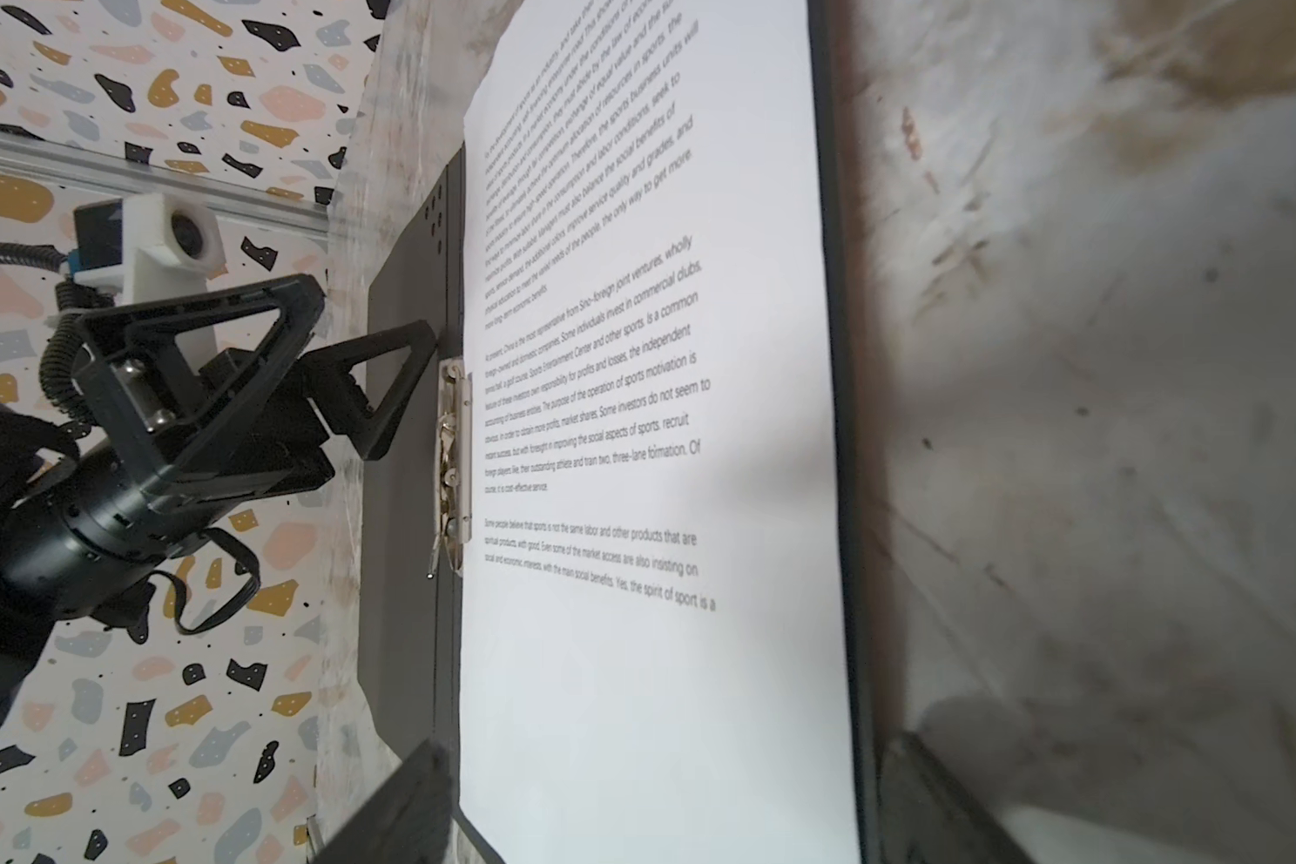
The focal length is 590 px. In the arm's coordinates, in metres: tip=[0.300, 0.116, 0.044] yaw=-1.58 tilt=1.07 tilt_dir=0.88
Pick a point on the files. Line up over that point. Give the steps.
Files: at (660, 685)
Going straight down, the gripper lands at: (791, 725)
Error right in the image ≈ -0.043 m
Error up in the image ≈ -0.001 m
Image right, in the arm's axes = (cos(yaw), sin(yaw)) = (cos(-1.58), sin(-1.58)) = (-0.009, -1.000)
Image up, in the arm's axes = (-sin(yaw), cos(yaw)) = (1.000, -0.009)
Move = error right × image right + error up × image up = -0.043 × (-0.009, -1.000) + (-0.001) × (1.000, -0.009) = (-0.001, 0.043) m
New position = tip + move = (0.300, 0.116) + (-0.001, 0.043) = (0.299, 0.159) m
Distance to move = √((-0.001)² + 0.043²) = 0.043 m
Lined up before the move (within 0.02 m)? 0.043 ≥ 0.02, so no
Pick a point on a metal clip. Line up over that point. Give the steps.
Metal clip: at (453, 449)
Going straight down, the gripper lands at: (791, 725)
Error right in the image ≈ -0.212 m
Error up in the image ≈ 0.066 m
Image right, in the arm's axes = (cos(yaw), sin(yaw)) = (cos(-1.58), sin(-1.58)) = (-0.009, -1.000)
Image up, in the arm's axes = (-sin(yaw), cos(yaw)) = (1.000, -0.009)
Move = error right × image right + error up × image up = -0.212 × (-0.009, -1.000) + 0.066 × (1.000, -0.009) = (0.068, 0.211) m
New position = tip + move = (0.300, 0.116) + (0.068, 0.211) = (0.368, 0.327) m
Distance to move = √(0.068² + 0.211²) = 0.222 m
Lined up before the move (within 0.02 m)? 0.222 ≥ 0.02, so no
